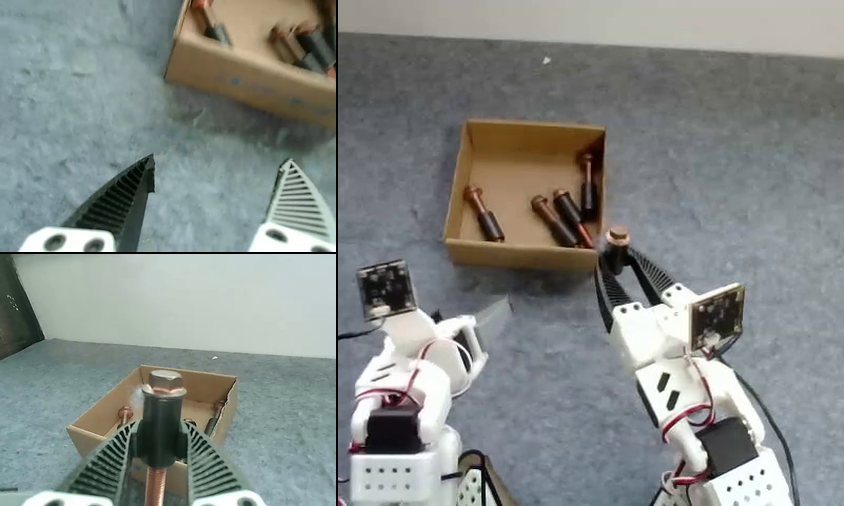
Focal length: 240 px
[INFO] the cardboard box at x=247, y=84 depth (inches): 6.2
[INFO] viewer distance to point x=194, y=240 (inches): 5.8
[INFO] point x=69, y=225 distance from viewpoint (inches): 3.2
